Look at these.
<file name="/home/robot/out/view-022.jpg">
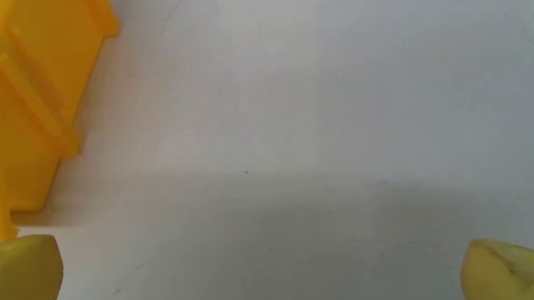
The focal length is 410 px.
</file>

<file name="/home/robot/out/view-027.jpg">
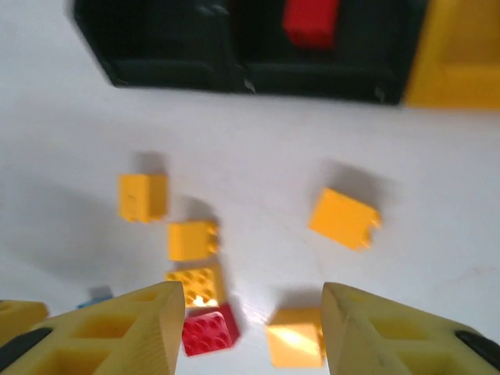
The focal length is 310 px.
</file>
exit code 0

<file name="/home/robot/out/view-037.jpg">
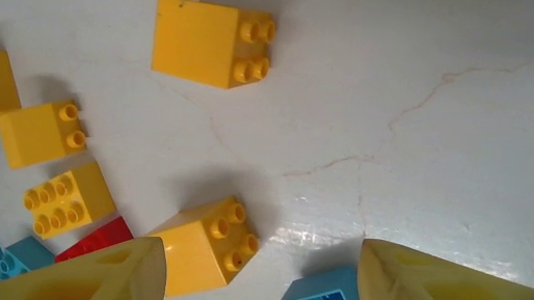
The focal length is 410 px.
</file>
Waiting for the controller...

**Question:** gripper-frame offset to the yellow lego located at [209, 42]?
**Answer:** left by 0.8 in, then up by 1.0 in, then forward by 3.4 in

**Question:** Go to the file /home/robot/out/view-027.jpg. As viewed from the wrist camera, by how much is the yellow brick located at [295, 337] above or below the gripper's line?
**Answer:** down by 4.9 in

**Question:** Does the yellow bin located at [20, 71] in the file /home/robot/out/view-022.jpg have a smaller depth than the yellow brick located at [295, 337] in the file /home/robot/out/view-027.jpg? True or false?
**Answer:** true

